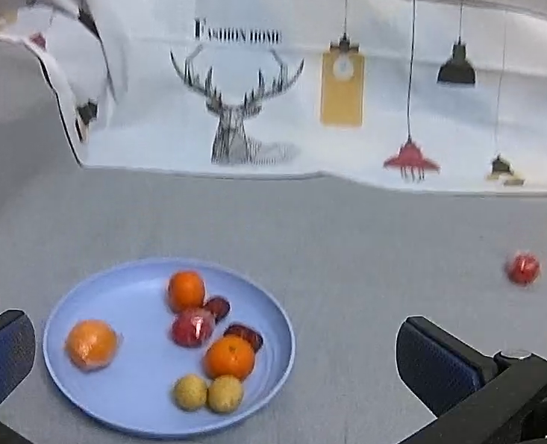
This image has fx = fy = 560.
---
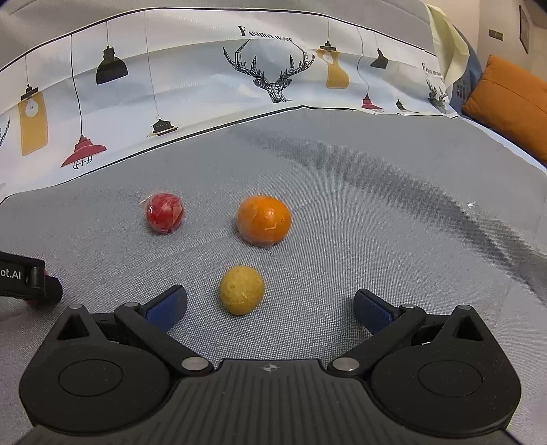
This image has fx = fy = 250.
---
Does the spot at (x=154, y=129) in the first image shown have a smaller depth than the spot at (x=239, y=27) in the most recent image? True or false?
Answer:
false
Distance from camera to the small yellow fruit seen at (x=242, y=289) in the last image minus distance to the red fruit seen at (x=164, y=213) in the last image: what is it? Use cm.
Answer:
-4.7
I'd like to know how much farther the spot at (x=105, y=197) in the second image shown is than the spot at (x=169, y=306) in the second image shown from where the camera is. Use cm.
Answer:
11.3
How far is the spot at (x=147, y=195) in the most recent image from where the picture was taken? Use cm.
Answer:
22.3
